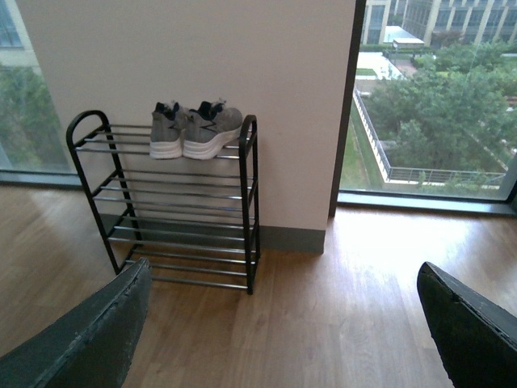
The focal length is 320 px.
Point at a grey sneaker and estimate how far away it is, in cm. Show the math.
Pixel: (214, 124)
Endpoints: (210, 158), (216, 102)
Size in the image = sqrt((216 - 210)**2 + (158 - 102)**2) = 56 px
Actual size ~ 13.4 cm
Depth = focal length * actual size / size in the image = 320 * 13.4 / 56 = 76.6 cm
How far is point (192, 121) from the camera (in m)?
0.76
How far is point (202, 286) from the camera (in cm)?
108.2
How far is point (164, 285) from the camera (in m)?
1.09
